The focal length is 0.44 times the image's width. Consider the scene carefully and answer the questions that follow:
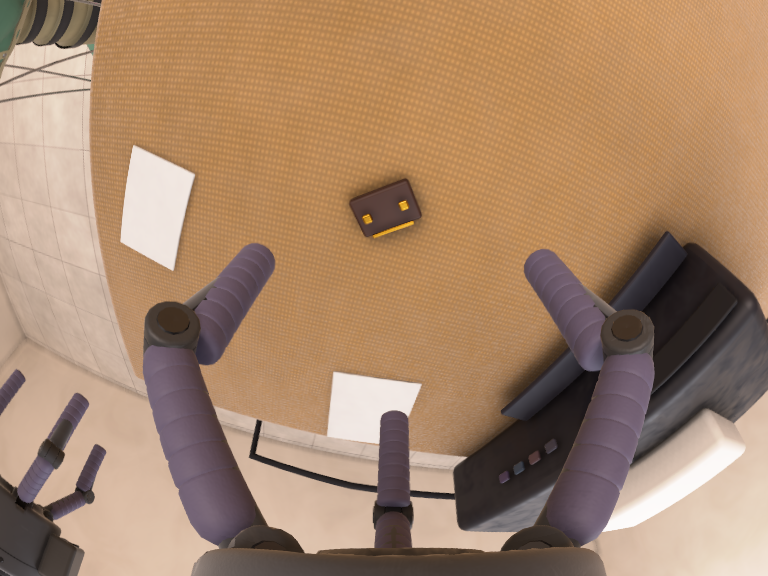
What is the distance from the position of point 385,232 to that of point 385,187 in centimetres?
3.8

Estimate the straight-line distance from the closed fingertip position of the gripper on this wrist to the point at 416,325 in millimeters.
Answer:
229

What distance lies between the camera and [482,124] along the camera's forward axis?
0.783ft

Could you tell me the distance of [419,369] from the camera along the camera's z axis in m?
0.394

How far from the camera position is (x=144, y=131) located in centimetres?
23.8

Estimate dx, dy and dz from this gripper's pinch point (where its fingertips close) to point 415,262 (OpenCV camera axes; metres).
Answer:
(0.024, -0.038, 0.183)

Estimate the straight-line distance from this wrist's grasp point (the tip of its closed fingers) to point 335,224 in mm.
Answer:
185

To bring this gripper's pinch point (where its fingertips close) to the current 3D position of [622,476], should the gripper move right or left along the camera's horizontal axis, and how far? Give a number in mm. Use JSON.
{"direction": "right", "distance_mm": 39}

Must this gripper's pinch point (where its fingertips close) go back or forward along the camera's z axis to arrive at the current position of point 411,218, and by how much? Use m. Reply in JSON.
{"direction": "forward", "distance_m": 0.147}

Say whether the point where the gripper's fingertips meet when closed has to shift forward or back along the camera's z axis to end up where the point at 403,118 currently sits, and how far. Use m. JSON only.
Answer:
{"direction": "forward", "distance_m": 0.110}

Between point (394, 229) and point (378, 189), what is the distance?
0.036 meters

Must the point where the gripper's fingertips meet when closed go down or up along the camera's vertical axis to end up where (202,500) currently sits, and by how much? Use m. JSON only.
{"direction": "down", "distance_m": 0.022}

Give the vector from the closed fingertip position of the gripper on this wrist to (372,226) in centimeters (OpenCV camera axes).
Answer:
(-1.5, -6.6, 15.2)

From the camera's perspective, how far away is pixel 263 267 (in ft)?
0.338

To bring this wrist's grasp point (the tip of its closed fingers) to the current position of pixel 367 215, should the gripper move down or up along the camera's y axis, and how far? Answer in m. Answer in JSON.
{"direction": "up", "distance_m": 0.074}

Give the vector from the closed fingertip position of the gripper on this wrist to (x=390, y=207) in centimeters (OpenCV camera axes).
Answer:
(0.0, -8.0, 14.2)

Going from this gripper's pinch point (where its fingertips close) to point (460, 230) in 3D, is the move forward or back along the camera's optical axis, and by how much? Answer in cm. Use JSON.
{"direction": "forward", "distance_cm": 16.3}

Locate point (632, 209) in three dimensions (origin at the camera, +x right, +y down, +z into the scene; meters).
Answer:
(0.247, -0.078, 0.267)

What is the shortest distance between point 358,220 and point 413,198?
0.049 meters

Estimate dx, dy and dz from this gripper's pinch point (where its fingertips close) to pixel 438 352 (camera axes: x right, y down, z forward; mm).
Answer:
(56, 59, 248)
